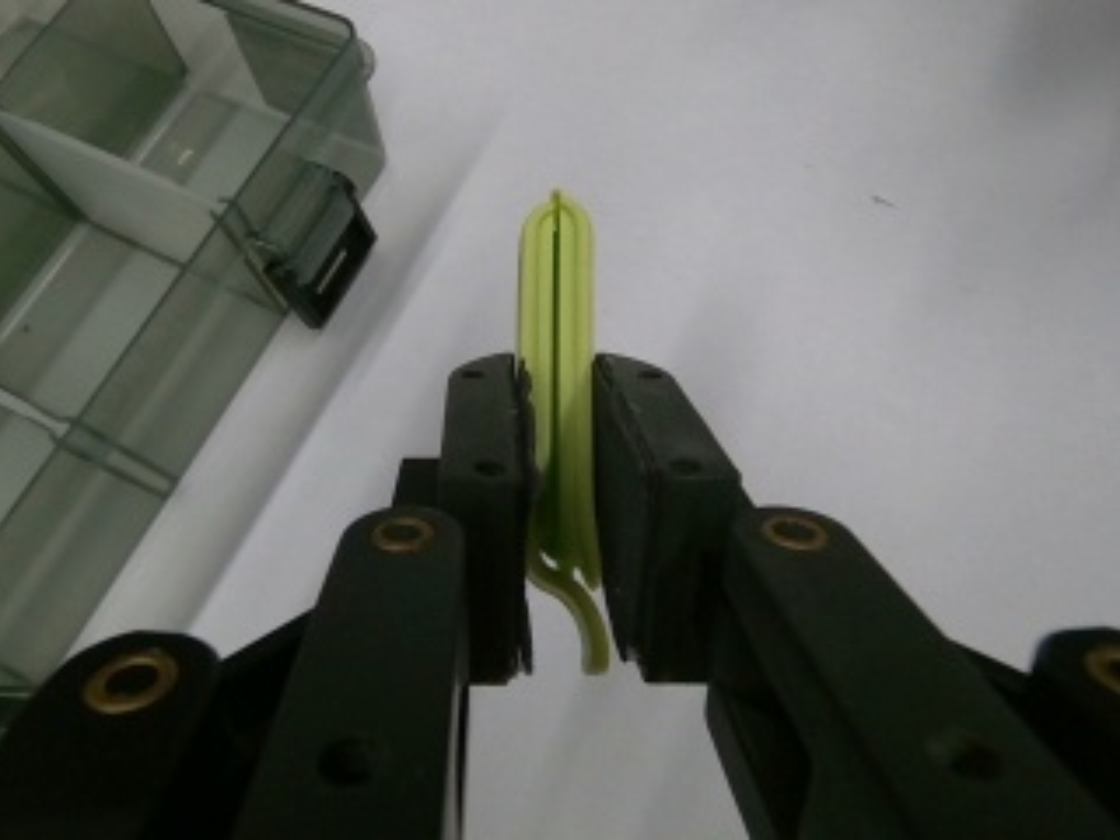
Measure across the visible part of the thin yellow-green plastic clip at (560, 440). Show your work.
Physical size ≈ 5.2 cm
Edges: (552, 197), (567, 607)
Apparent size = sqrt((567 - 552)^2 + (607 - 197)^2) = 410 px
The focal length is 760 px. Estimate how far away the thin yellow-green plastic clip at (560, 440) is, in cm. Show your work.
Distance from the camera = focal length * physical size / apparent size = 760 * 5.2 / 410 = 9.6 cm
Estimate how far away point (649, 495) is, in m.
0.077
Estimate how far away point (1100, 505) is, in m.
0.154
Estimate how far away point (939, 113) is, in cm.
18.8
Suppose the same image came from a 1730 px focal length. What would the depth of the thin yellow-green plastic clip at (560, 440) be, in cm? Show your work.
Distance from the camera = focal length * physical size / apparent size = 1730 * 5.2 / 410 = 21.9 cm
